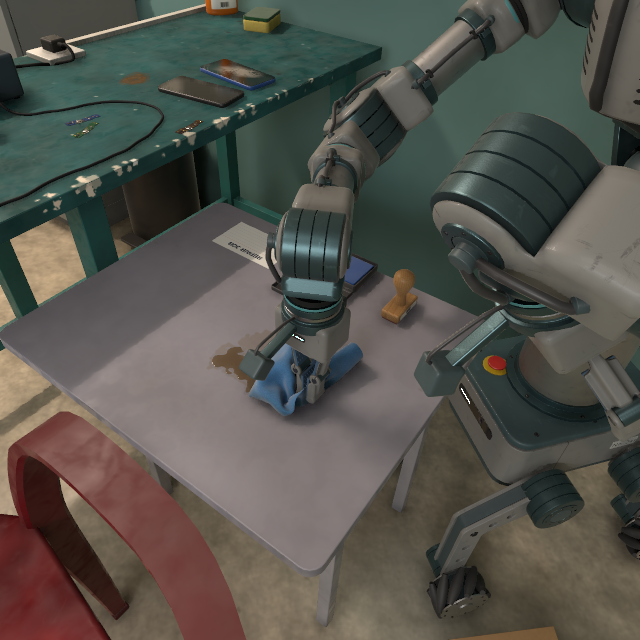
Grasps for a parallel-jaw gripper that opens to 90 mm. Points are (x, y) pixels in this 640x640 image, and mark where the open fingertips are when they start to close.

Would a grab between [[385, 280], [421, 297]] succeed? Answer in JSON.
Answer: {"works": true}

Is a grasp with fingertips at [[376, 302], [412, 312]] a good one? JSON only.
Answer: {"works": false, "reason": "misses"}

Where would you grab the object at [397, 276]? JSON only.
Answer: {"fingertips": [[388, 281], [418, 295]]}

